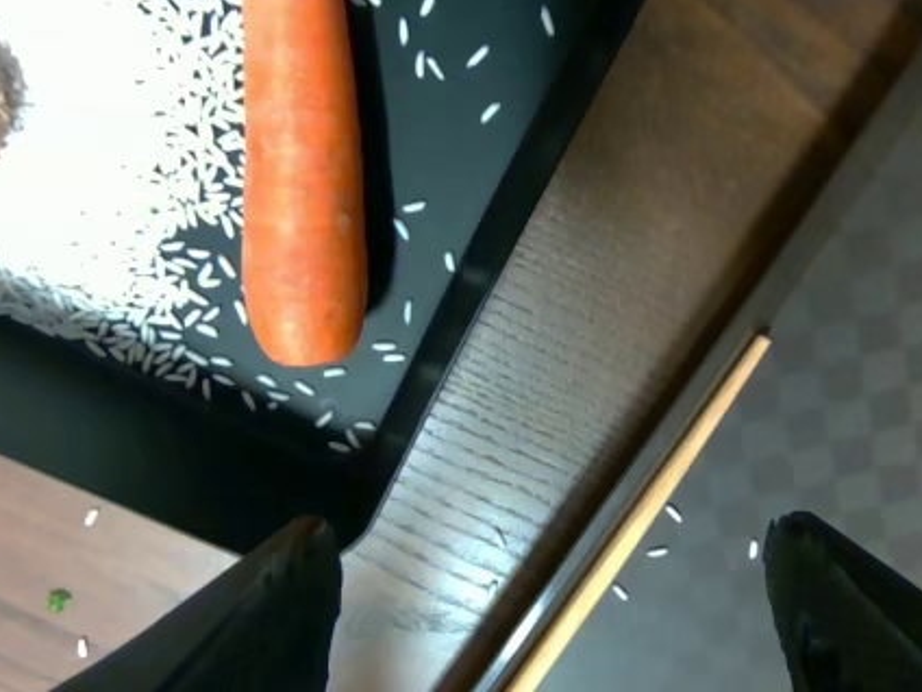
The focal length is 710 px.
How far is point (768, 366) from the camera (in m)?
0.21
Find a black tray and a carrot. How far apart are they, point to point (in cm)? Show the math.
Black tray: at (218, 466), depth ≈ 19.4 cm
Carrot: at (305, 231), depth ≈ 16.8 cm
Gap in the image plane ≈ 7.1 cm
Depth gap = 19.4 - 16.8 = 2.6 cm
Distance = √(gap in the image plane² + depth gap²) = √(7.1² + 2.6²) = 7.6 cm
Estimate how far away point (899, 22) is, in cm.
18.5
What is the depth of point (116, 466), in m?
0.18
